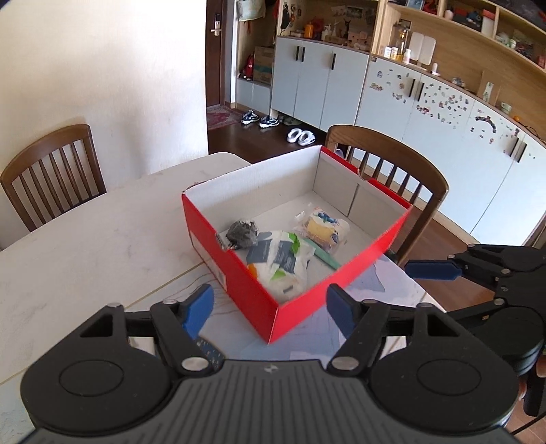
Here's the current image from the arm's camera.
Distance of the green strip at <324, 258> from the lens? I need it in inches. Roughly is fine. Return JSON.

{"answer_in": 16}

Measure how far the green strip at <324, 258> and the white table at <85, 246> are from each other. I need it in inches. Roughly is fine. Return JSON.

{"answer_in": 17}

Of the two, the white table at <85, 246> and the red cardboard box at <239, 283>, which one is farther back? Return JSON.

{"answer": "white table"}

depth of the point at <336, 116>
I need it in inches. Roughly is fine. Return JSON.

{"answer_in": 77}

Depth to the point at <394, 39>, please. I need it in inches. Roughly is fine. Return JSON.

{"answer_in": 56}

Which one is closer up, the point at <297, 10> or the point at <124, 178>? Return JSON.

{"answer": "point at <124, 178>"}

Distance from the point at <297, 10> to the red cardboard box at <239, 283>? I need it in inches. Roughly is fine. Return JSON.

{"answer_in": 105}

